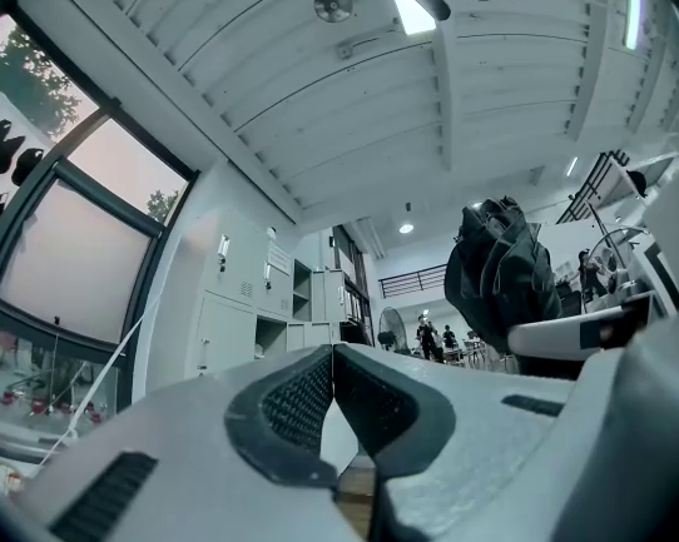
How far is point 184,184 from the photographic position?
1242 millimetres

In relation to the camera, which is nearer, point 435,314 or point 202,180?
point 202,180

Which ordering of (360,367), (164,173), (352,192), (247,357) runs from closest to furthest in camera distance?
(360,367)
(247,357)
(164,173)
(352,192)

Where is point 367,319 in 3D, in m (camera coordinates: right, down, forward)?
(0.744, 1.292, 4.927)

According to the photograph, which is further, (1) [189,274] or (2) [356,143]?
(2) [356,143]

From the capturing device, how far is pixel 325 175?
6.240 feet

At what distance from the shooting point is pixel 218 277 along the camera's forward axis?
70.9 centimetres

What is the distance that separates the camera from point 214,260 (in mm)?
702

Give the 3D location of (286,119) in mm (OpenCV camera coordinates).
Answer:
(-449, -1304, 1293)

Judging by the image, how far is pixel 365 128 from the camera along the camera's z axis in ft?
4.70

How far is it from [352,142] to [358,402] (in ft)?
6.44

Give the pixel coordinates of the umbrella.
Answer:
[502, 278]

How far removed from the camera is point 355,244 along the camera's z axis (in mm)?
5056

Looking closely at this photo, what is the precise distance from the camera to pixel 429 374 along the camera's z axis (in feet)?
0.24

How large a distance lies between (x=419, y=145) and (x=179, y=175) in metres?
2.29

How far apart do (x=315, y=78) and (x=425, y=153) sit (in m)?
1.31

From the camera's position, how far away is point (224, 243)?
76.7 centimetres

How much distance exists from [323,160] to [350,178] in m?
0.37
